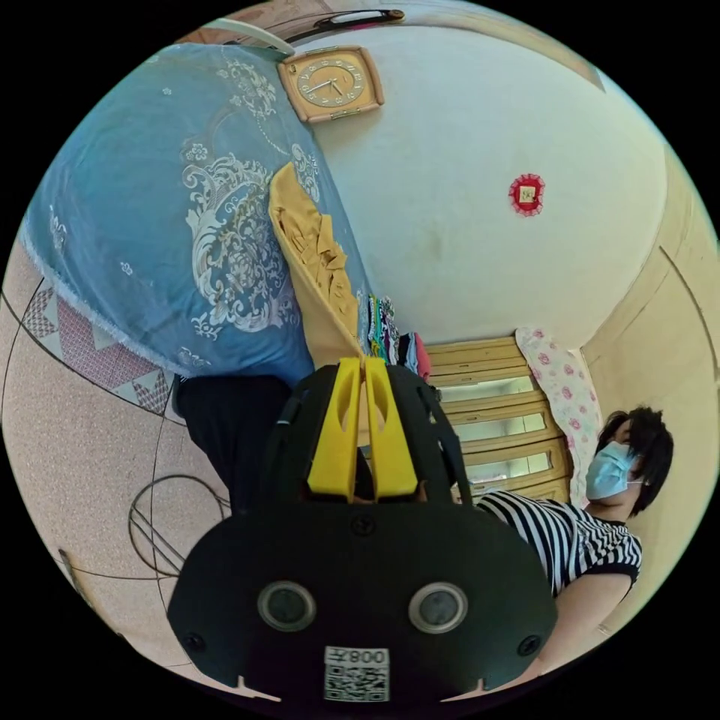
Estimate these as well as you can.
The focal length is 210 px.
Operator: How far off is pixel column 205, row 485 from whoever took this picture, in m?
Robot: Roughly 0.61 m.
Operator: Note to self: check how much farther pixel column 533, row 376 is from the camera than pixel column 216, row 271. Answer in m.
Robot: Roughly 1.41 m.
Operator: What's the range from the camera to pixel column 538, row 436, in m?
Robot: Roughly 1.44 m.
Operator: the depth at pixel column 438, row 268, in m?
Robot: Roughly 1.32 m.
Operator: Can you tell me which is farther away, pixel column 452, row 250 or pixel column 512, row 333?
Robot: Pixel column 512, row 333.
